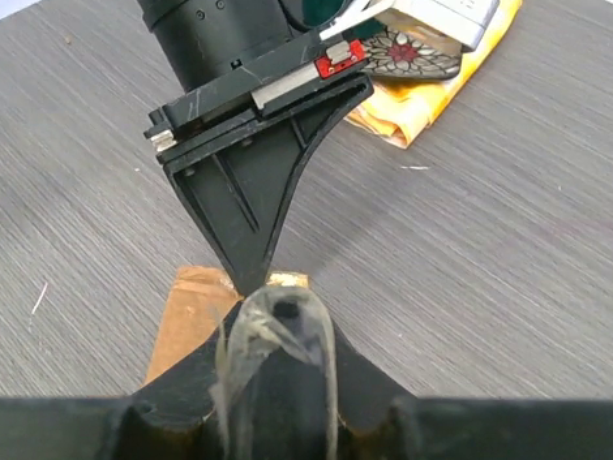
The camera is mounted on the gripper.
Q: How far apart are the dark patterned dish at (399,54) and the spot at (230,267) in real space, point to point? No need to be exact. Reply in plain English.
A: Close to 30 centimeters.
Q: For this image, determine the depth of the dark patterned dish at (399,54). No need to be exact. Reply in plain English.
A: Roughly 47 centimeters.
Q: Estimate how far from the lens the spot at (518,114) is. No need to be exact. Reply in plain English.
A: About 45 centimeters from the camera.
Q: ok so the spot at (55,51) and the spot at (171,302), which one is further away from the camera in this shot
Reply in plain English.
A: It's the spot at (55,51).
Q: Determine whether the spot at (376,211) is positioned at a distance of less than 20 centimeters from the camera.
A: No.
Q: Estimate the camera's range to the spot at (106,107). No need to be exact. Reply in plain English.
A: Its depth is about 45 centimeters.
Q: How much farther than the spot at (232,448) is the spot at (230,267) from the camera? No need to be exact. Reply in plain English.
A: Roughly 19 centimeters.
